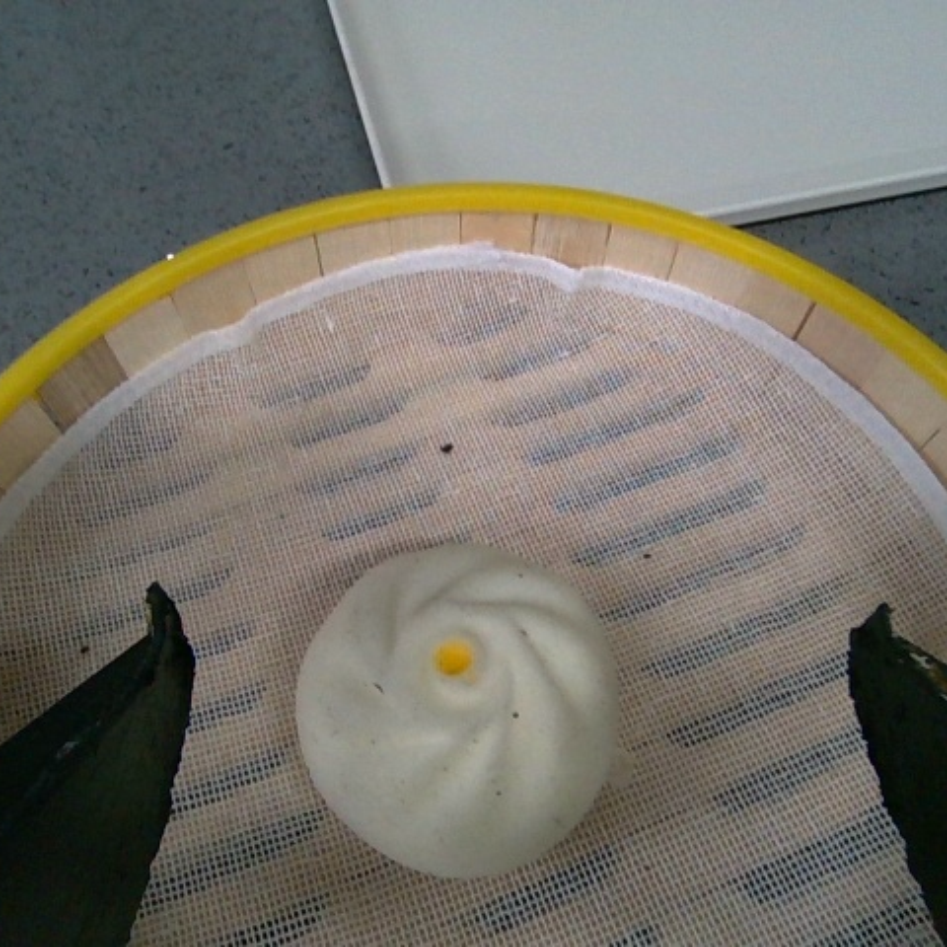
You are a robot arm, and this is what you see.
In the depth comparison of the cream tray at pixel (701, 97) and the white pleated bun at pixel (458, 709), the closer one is the white pleated bun.
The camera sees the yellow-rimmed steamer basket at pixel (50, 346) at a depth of 15.8 cm.
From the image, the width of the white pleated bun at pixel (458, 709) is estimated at 5.5 cm.
